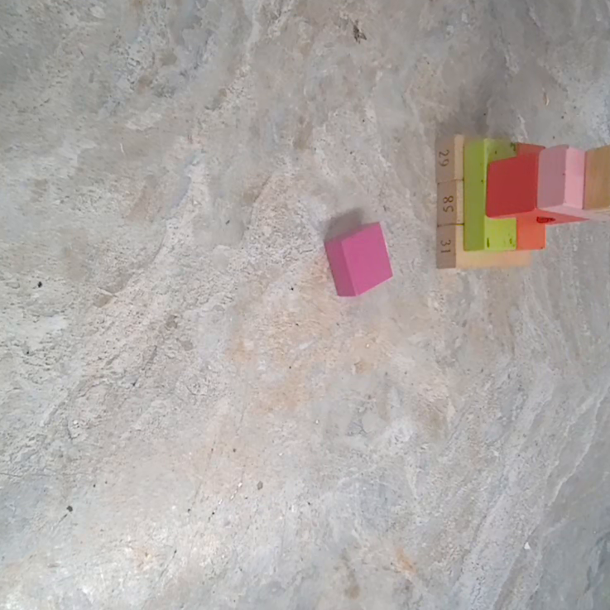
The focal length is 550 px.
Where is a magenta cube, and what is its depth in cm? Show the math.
Location: (360, 258)
Endpoints: (351, 232), (368, 290)
Span in the image = sqrt((368 - 351)^2 + (290 - 232)^2) = 60 px
True span ≈ 3.1 cm
Distance from the camera = focal length * true span / span in the image = 550 * 3.1 / 60 = 28.4 cm
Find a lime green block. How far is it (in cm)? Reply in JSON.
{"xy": [487, 234], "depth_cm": 32.7}
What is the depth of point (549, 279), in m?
0.410
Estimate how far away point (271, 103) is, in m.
0.283
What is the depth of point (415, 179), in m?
0.336
